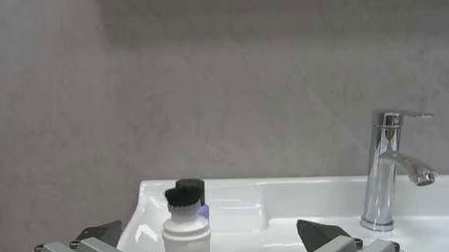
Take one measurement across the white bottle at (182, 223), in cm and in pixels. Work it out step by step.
Actual size ~ 3.5 cm
Opposite edges: (164, 223), (208, 223)
Size in pixels = 208 - 164 = 44 px
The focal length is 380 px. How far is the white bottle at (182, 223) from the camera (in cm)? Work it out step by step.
Distance from the camera = focal length * actual size / size in pixels = 380 * 3.5 / 44 = 30.2 cm
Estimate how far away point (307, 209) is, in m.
0.655
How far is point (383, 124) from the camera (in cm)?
57.0
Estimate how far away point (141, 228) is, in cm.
54.9
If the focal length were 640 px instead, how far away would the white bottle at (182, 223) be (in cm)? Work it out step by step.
Distance from the camera = focal length * actual size / size in pixels = 640 * 3.5 / 44 = 50.9 cm
